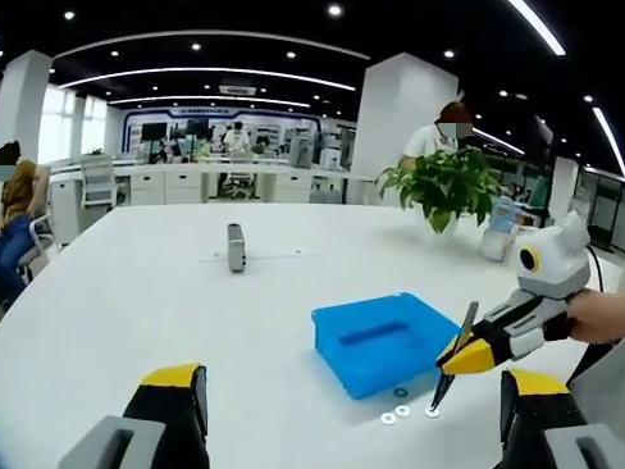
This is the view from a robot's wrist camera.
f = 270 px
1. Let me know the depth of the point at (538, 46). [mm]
approximately 1477 mm
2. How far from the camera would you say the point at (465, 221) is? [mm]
approximately 1249 mm
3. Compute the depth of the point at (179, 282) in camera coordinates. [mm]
approximately 455 mm
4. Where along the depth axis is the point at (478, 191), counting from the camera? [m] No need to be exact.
approximately 0.64 m
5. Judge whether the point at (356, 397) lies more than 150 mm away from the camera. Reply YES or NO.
YES
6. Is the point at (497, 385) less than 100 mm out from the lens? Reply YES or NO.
NO
